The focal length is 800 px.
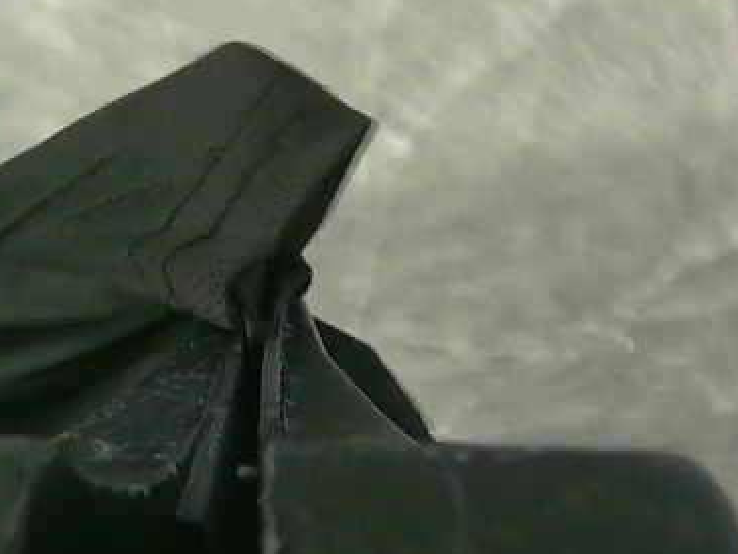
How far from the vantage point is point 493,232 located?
18.82 inches

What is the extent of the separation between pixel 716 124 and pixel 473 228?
0.14 m

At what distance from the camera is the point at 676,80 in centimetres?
46.9

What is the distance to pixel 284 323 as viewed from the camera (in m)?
0.12

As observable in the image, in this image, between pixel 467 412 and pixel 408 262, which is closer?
pixel 467 412

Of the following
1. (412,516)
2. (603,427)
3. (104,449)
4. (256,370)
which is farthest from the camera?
(603,427)

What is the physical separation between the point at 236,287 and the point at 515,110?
39.1 cm

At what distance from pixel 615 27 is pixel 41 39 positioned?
48.1 centimetres

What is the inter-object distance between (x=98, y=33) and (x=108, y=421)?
2.098 ft

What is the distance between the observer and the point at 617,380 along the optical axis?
43.2 centimetres

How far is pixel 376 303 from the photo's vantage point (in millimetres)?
488

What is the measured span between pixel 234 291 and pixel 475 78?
0.41 m

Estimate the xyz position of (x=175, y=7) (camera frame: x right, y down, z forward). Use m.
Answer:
(-0.159, -0.221, 0.626)

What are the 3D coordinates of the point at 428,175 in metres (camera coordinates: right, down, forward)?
(0.037, -0.064, 0.503)

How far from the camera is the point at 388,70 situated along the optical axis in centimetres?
53.7

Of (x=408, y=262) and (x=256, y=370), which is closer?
(x=256, y=370)

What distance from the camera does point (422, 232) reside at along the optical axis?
19.41 inches

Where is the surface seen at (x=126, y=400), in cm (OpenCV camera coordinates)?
(-2.7, 1.4, 8.9)

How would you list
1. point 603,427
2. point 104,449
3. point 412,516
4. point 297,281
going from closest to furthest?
point 412,516, point 104,449, point 297,281, point 603,427

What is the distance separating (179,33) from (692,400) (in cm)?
44.8

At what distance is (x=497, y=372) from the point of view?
1.484ft

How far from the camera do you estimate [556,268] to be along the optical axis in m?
0.46

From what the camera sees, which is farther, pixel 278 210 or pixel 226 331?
pixel 278 210
